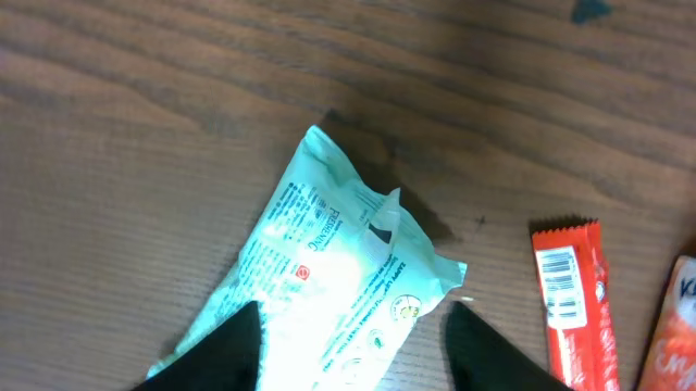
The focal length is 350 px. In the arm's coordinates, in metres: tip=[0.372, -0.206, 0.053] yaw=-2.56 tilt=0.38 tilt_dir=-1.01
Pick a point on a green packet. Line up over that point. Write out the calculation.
Green packet: at (339, 267)
Going straight down, the gripper lands at: (346, 279)
Gap right in the picture ≈ -0.003 m
Gap up in the picture ≈ 0.004 m
Picture right, in the arm's axes = (cos(yaw), sin(yaw)) = (cos(-2.56), sin(-2.56)) = (-0.836, -0.549)
Picture up, in the arm's axes = (-sin(yaw), cos(yaw)) = (0.549, -0.836)
Move = gap right · picture right + gap up · picture up = -0.003 · (-0.836, -0.549) + 0.004 · (0.549, -0.836) = (0.005, -0.002) m
Goal = tip + move = (0.372, -0.206) + (0.005, -0.002) = (0.377, -0.208) m
Length of the move = √(0.005² + (-0.002)²) = 0.005 m
Lined up before the move (within 0.02 m)? 0.005 < 0.02, so yes
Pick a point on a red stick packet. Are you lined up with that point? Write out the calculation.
Red stick packet: at (571, 264)
Going straight down, the gripper lands at: (346, 279)
Gap right in the picture ≈ 0.092 m
Gap up in the picture ≈ 0.003 m
Picture right, in the arm's axes = (cos(yaw), sin(yaw)) = (cos(-2.56), sin(-2.56)) = (-0.836, -0.549)
Picture up, in the arm's axes = (-sin(yaw), cos(yaw)) = (0.549, -0.836)
Move = gap right · picture right + gap up · picture up = 0.092 · (-0.836, -0.549) + 0.003 · (0.549, -0.836) = (-0.075, -0.053) m
Goal = tip + move = (0.372, -0.206) + (-0.075, -0.053) = (0.297, -0.259) m
Length of the move = √((-0.075)² + (-0.053)²) = 0.092 m
Lined up (within 0.02 m)? 0.092 ≥ 0.02, so no
